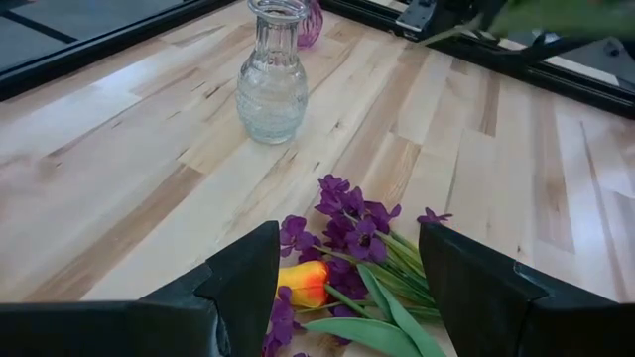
what depth is the spot at pixel x=490, y=253 at
Report lengths in m. Just the number.
Answer: 0.080
Taking depth into account, what's the distance between the spot at pixel x=226, y=177 and the spot at pixel x=122, y=210? Report lengths in m. Just the number.
Answer: 0.091
depth from camera for the spot at pixel x=226, y=177
Report lengths in m. Just the number.
Answer: 0.307
Say the depth of the spot at pixel x=398, y=44. Report lengths in m. Just the number.
Answer: 0.578
What distance separates the spot at pixel x=403, y=172 from the camera? Report lengths in m. Just the number.
Answer: 0.354
Taking the spot at pixel x=122, y=210 as the reference, how far behind it is the spot at pixel x=418, y=191 in depth? Report lengths in m. Just the number.
Answer: 0.073
How far is the spot at pixel x=282, y=297 from me, looking through this camera? Report lengths in m. Just the number.
Answer: 0.214
